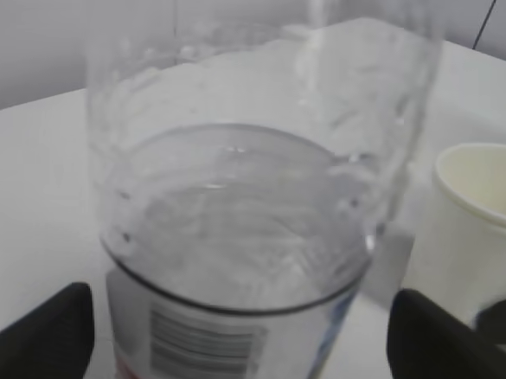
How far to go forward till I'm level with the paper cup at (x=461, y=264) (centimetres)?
I'd say 6.4 cm.
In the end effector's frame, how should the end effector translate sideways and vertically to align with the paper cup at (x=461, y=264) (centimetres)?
The in-plane displacement from the gripper axis to the paper cup at (x=461, y=264) amounts to 9.5 cm right and 2.4 cm down.
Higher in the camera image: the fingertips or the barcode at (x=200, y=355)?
The fingertips are higher in the camera image.
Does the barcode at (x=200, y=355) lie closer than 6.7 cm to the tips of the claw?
Yes.
